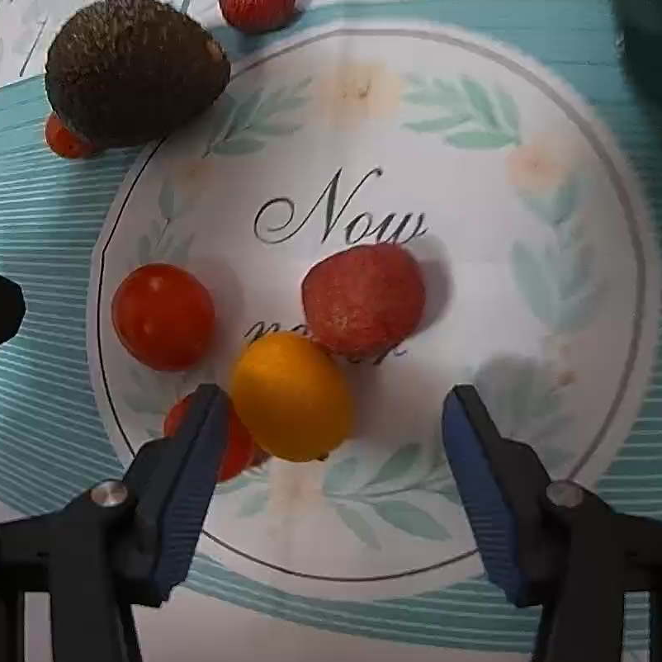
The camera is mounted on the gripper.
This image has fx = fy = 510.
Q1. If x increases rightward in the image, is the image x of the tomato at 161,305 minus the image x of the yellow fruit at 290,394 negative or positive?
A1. negative

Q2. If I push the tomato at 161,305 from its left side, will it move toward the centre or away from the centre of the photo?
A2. toward the centre

